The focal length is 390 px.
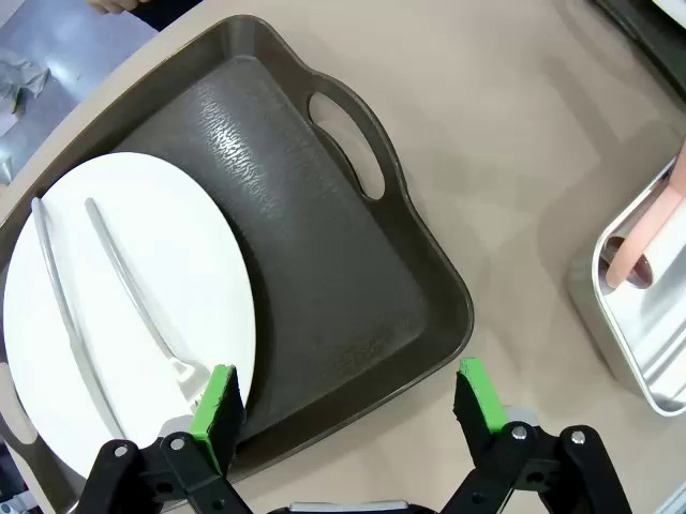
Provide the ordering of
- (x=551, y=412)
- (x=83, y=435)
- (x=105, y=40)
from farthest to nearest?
(x=105, y=40) > (x=83, y=435) > (x=551, y=412)

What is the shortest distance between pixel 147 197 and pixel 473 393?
244mm

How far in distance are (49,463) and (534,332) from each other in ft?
1.352

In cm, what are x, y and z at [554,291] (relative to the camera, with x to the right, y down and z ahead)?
(13.8, 1.9, 22.7)

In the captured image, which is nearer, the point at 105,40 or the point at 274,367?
the point at 274,367

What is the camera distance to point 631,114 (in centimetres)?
23.1

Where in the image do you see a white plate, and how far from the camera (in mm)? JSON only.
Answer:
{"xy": [130, 311], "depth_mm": 254}

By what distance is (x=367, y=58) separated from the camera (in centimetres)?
26.0

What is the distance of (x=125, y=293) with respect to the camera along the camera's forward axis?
25.5 cm

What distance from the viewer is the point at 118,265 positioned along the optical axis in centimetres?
25.6

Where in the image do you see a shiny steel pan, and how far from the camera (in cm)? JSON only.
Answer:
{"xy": [643, 343], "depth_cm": 21.3}

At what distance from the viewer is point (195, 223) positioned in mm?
242

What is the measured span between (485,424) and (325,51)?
0.269m

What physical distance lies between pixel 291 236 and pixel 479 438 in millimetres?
180

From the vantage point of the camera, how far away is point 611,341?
0.182 m

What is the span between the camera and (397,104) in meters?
0.254

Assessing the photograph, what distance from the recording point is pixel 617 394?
0.698 feet

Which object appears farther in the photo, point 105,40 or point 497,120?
point 105,40

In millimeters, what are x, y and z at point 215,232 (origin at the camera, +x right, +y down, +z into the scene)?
(-80, -19, 237)
